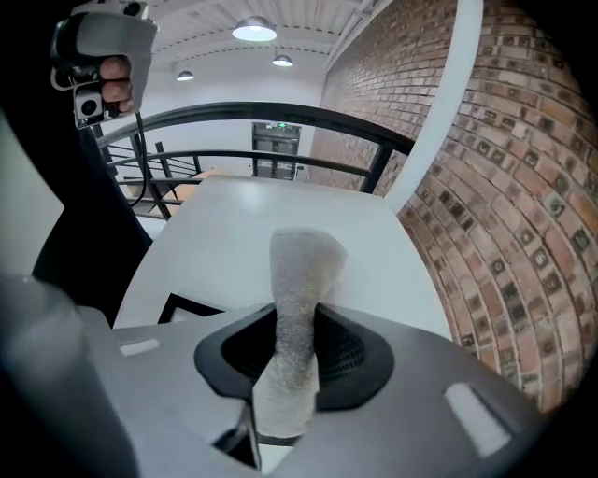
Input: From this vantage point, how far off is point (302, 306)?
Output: It's 99 mm away.
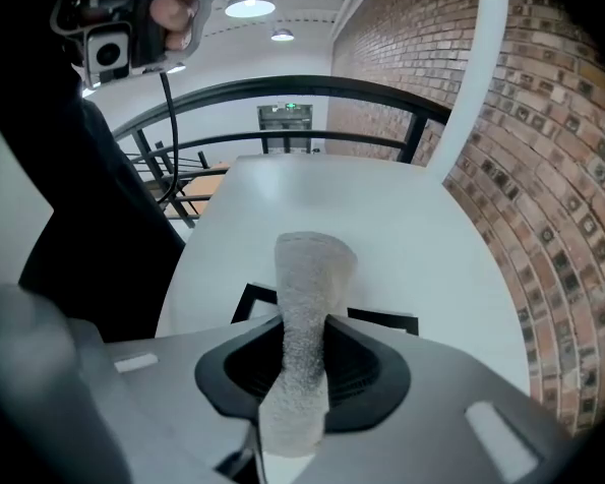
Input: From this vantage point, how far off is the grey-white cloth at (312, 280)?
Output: It's 110 mm away.
